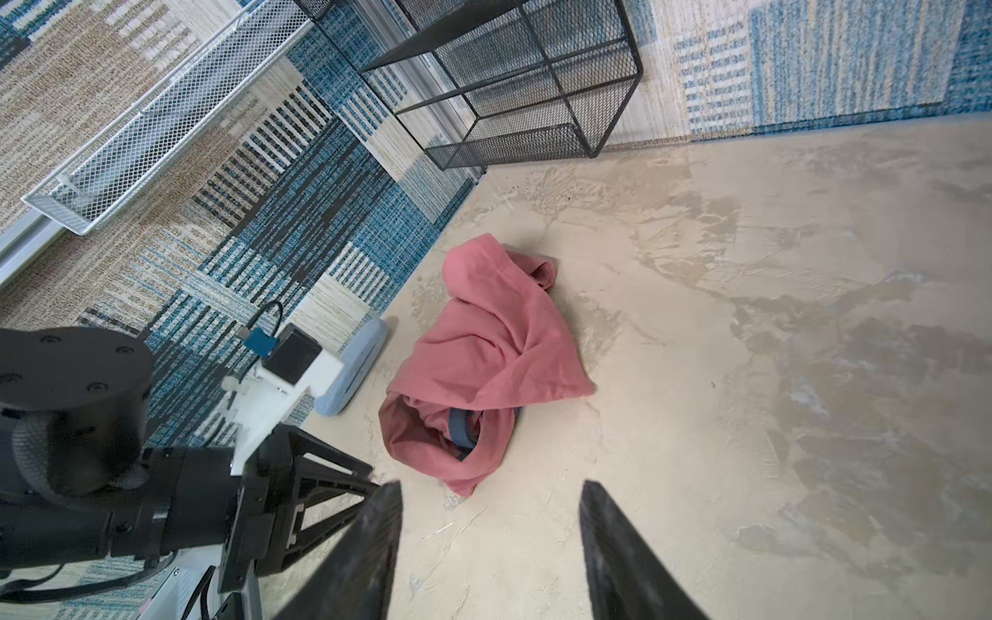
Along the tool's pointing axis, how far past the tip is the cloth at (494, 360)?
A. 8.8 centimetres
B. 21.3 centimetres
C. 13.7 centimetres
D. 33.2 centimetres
B.
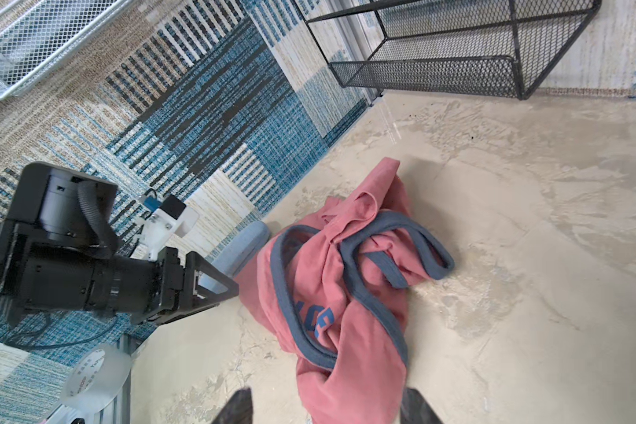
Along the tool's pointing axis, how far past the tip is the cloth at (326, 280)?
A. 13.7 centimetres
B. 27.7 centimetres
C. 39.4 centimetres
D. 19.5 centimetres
D.
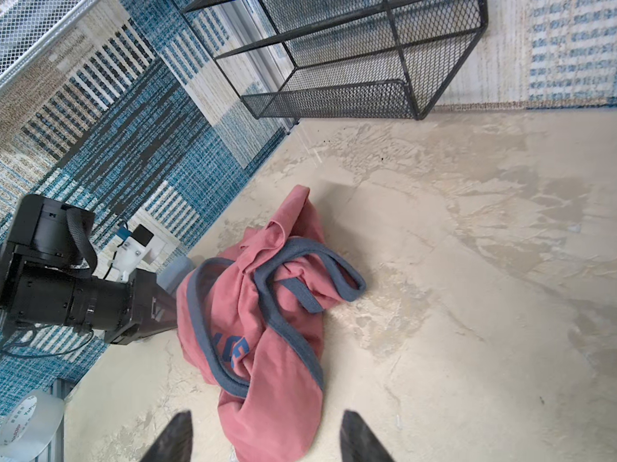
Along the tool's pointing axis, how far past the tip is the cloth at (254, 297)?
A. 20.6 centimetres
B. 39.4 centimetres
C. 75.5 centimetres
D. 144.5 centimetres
A.
